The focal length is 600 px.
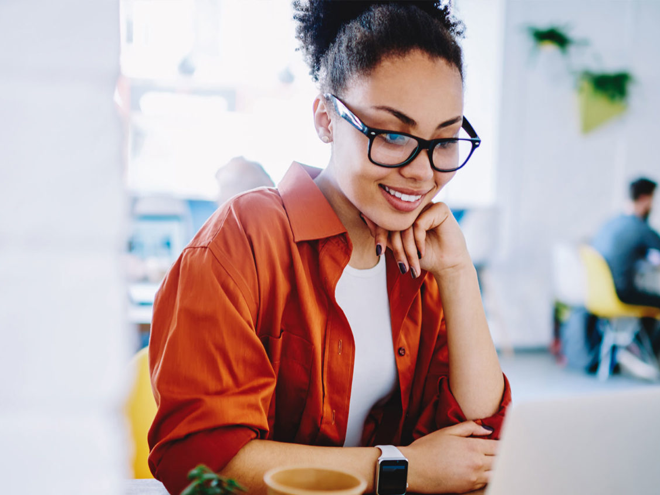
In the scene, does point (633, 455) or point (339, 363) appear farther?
point (339, 363)

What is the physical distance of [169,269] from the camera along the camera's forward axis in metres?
0.98

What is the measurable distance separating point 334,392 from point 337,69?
0.58 meters

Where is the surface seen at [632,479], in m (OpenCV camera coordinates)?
(0.32, 0.24, 0.65)

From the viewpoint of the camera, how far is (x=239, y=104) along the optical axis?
16.8 ft

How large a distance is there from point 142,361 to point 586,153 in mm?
5118

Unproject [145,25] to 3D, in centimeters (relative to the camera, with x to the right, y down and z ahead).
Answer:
(-151, -181, 484)

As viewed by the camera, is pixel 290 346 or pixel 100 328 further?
pixel 290 346

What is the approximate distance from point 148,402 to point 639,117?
5.57 m

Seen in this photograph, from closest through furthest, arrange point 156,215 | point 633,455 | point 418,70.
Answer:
point 633,455
point 418,70
point 156,215

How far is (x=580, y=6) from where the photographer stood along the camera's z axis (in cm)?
529

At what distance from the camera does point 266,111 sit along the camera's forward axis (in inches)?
203

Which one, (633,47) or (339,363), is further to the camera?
(633,47)

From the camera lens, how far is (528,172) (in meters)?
5.33

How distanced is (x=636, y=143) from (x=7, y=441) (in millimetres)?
6009

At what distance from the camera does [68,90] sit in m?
0.50

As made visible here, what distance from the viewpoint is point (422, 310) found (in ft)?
3.98

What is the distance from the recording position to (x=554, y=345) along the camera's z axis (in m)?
5.34

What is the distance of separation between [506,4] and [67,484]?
5.46 meters

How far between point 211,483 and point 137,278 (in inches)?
113

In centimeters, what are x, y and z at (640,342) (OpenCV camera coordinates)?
(253, 78, 503)

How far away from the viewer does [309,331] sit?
1.04m

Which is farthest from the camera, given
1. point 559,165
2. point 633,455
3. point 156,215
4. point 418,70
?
point 559,165
